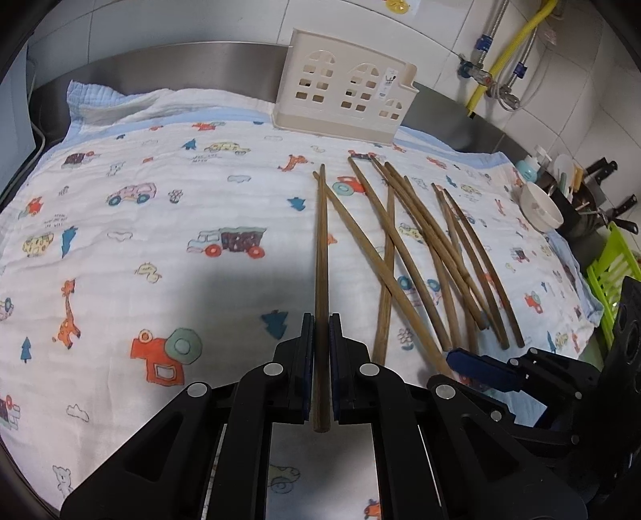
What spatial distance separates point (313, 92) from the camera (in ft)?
0.860

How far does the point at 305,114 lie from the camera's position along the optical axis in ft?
0.944

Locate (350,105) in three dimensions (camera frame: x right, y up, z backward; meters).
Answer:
(0.037, 0.207, -0.285)

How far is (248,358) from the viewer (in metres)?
0.123

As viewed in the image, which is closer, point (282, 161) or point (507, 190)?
point (282, 161)

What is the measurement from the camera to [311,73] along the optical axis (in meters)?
0.239

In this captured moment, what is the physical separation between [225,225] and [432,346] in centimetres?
17.2

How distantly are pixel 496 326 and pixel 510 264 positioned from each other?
12.7cm

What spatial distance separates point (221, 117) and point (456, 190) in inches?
14.34

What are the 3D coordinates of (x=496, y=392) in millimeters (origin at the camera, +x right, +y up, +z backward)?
(140, -108, -140)

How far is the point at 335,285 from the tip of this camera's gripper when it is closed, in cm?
4.3

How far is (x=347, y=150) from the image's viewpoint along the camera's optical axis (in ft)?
0.999

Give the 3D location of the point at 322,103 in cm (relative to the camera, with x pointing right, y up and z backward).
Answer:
(0.0, 20.3, -27.8)

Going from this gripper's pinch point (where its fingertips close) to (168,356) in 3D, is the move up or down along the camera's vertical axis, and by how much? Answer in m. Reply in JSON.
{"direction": "down", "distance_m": 0.018}

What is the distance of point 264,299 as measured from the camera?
0.484 feet

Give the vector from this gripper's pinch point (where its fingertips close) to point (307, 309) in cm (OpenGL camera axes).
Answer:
(-0.9, 0.3, -2.1)

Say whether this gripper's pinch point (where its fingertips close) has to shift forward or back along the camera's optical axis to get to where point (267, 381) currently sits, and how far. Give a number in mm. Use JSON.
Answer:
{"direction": "back", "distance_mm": 58}

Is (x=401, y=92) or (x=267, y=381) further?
(x=401, y=92)

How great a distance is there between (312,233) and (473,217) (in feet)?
0.814

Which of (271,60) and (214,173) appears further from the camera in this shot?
(271,60)

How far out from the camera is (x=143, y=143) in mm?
212

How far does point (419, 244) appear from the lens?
222 millimetres

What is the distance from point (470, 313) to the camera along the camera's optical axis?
0.184 metres

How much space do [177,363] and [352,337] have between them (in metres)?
0.105

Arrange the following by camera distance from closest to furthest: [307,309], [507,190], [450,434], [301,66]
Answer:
[450,434]
[307,309]
[301,66]
[507,190]

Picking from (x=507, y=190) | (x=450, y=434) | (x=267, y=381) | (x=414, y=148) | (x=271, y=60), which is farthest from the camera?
(x=507, y=190)

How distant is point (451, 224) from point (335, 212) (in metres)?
0.143
